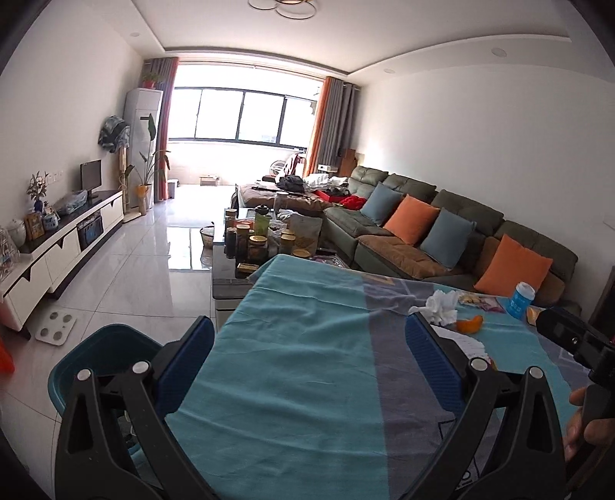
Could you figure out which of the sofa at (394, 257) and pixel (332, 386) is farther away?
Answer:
sofa at (394, 257)
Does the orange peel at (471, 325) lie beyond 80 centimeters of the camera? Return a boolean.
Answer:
false
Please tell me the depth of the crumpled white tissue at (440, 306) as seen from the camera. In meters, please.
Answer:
0.372
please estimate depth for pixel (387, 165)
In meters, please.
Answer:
2.927
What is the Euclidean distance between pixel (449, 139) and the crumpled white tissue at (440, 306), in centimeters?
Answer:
234.7
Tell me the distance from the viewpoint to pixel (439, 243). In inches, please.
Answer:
62.7
